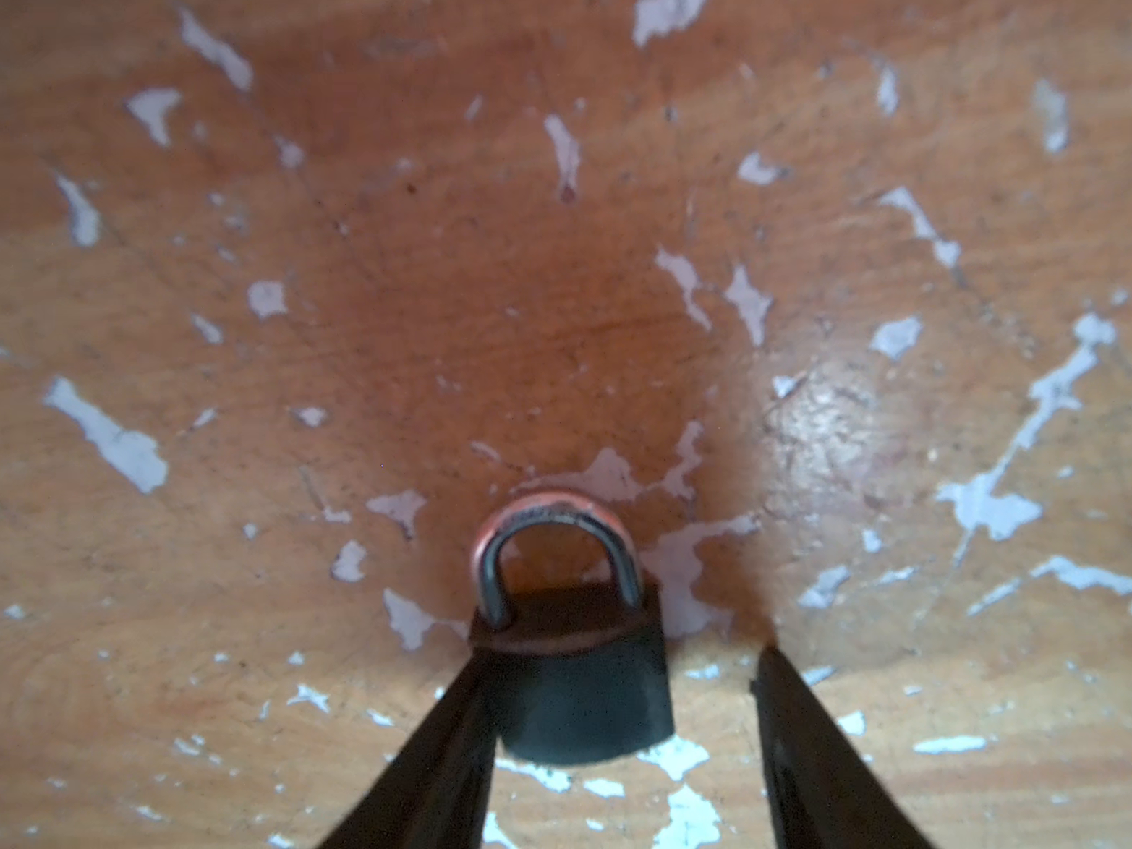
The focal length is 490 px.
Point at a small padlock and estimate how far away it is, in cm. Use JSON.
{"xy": [580, 696], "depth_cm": 8.3}
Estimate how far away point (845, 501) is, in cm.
8.1
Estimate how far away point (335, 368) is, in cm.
7.3
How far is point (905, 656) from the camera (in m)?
0.095
